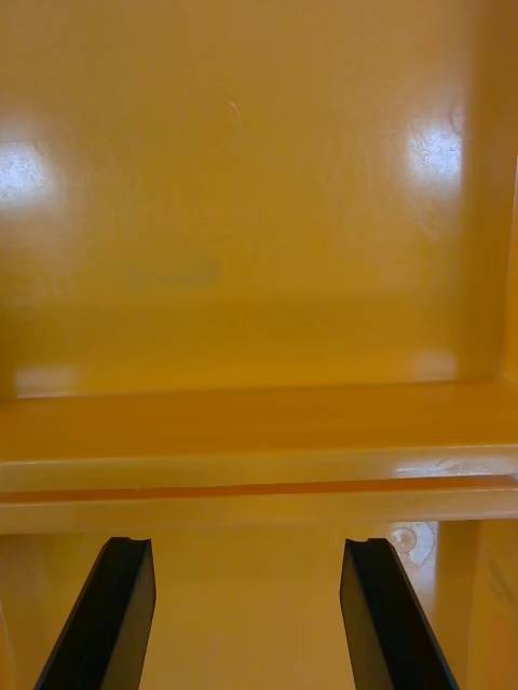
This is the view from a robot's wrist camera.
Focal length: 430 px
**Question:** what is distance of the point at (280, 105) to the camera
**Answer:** ~20.3cm.

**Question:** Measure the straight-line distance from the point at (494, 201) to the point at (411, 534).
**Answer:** ~19.5cm.

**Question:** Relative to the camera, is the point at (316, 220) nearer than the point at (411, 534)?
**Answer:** Yes.

